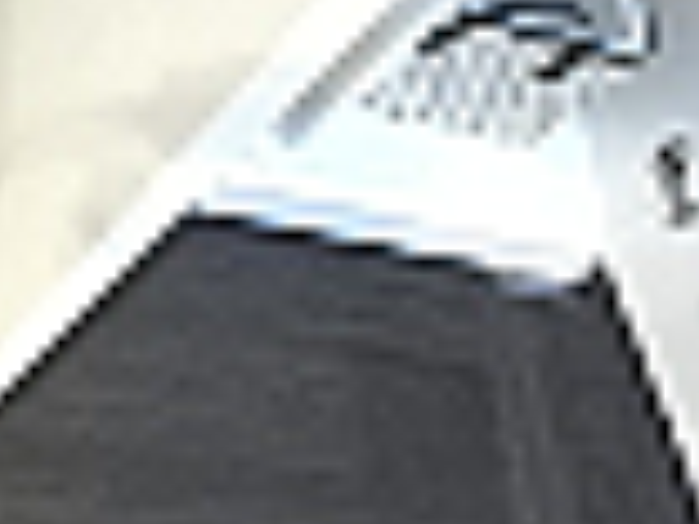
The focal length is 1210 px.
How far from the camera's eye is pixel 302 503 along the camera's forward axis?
3.749 feet

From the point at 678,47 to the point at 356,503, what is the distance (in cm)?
55.4

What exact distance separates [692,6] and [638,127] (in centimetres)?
13.5

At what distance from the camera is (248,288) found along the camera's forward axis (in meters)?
1.214

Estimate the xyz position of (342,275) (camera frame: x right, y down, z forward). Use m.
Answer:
(-0.011, 0.013, 1.289)

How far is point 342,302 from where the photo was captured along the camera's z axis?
1.272 metres

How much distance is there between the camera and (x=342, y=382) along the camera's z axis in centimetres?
122.9

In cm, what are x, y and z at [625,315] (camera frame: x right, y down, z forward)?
(29.5, 5.6, 149.4)

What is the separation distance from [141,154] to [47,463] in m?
0.664

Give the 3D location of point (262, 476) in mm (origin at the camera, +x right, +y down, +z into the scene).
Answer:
(-82, 195, 1131)

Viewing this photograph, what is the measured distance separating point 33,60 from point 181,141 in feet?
0.722

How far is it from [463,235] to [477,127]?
0.419 feet

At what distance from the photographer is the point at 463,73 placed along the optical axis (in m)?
1.349

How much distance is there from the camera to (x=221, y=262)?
120.9 cm

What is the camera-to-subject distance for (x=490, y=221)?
1332 millimetres

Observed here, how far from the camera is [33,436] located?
1018 mm

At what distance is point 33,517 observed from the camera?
3.242 feet
